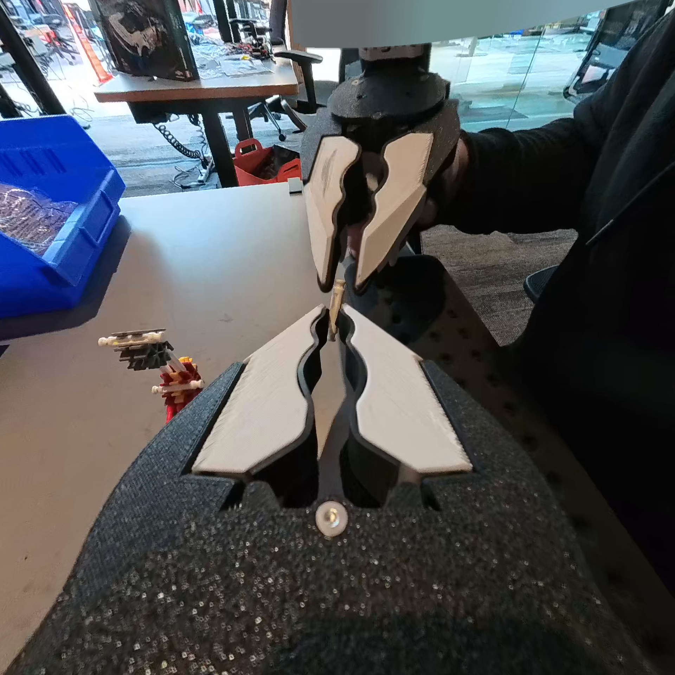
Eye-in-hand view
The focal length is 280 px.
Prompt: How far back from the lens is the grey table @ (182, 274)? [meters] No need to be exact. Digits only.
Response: 0.30

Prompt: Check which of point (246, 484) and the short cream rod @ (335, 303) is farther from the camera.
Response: short cream rod @ (335, 303)

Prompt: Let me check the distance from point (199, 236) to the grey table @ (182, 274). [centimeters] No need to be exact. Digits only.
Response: 7

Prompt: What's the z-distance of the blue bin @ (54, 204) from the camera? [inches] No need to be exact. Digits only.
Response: 12

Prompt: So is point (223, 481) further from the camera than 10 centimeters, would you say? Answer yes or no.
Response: No

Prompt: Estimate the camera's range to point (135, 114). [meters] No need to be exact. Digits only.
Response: 1.19

